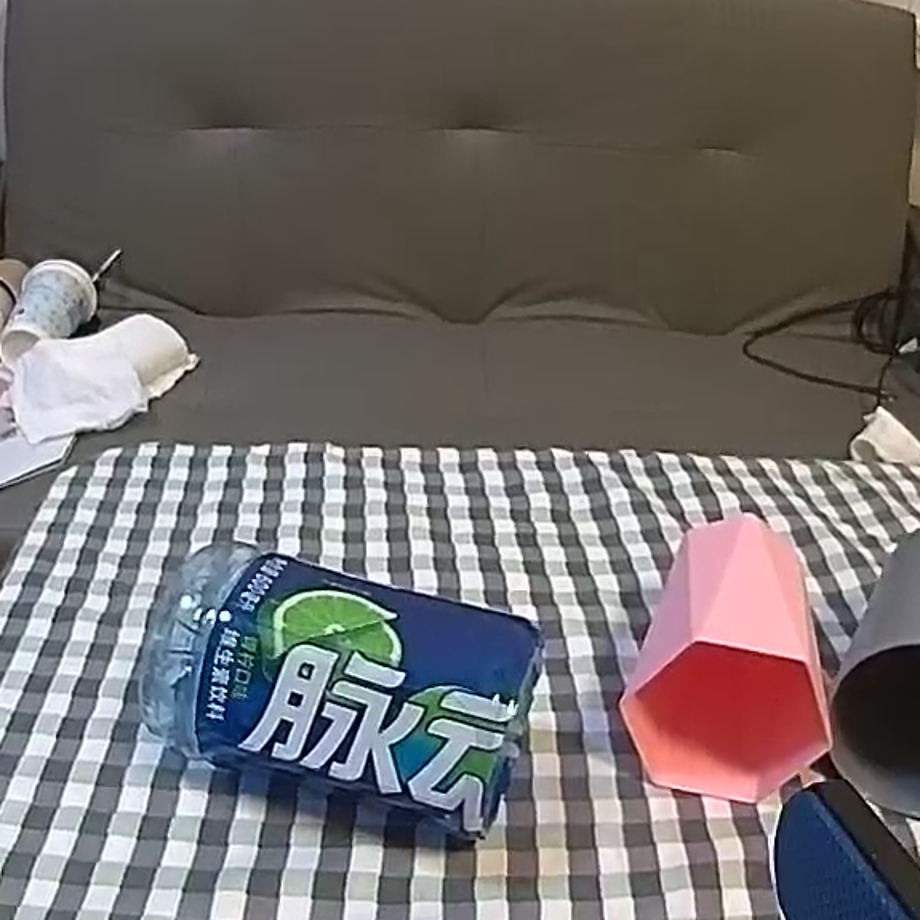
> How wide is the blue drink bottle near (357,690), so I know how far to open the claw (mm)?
61 millimeters
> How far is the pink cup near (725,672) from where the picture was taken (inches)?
11 inches
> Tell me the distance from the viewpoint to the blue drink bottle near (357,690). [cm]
26 centimeters
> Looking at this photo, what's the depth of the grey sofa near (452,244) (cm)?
114 centimeters
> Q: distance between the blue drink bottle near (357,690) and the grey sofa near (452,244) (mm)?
950 millimeters
